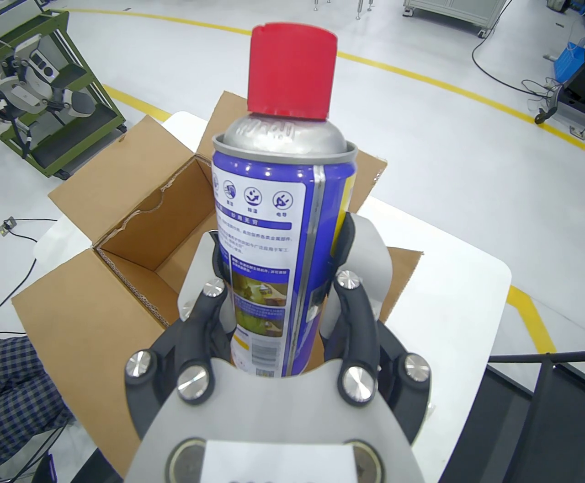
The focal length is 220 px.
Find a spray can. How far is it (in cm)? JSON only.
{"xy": [283, 168], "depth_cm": 7.5}
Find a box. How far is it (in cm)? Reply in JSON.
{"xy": [140, 200], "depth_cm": 36.7}
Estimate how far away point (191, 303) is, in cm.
8.3
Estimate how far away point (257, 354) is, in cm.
12.2
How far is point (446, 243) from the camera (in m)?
0.45
